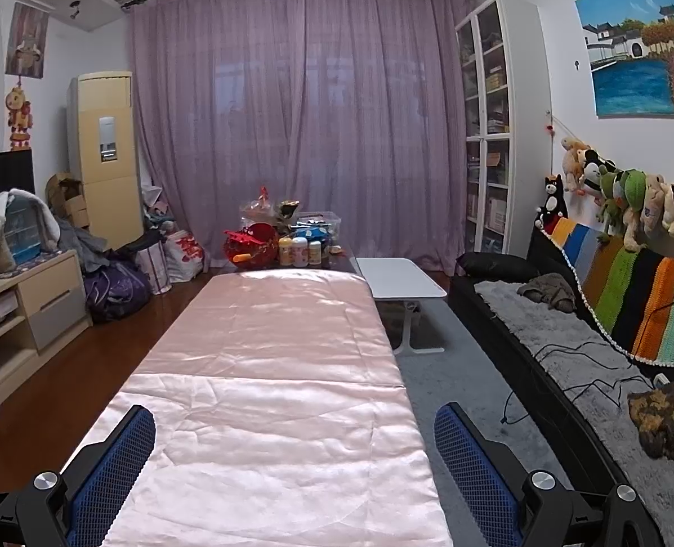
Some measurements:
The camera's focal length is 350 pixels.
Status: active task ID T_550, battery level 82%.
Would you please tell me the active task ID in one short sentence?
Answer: The active task ID is T_550.
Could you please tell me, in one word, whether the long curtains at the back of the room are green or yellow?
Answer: Purple
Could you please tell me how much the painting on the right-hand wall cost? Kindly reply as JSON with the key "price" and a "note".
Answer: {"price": null, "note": "The price of the painting can't be told from the photo."}
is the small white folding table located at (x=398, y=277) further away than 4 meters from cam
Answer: Nope.
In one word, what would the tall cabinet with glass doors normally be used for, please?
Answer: Storage
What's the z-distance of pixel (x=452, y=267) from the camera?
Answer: Looking through the camera, pixel (x=452, y=267) is about 2.60 meters away.
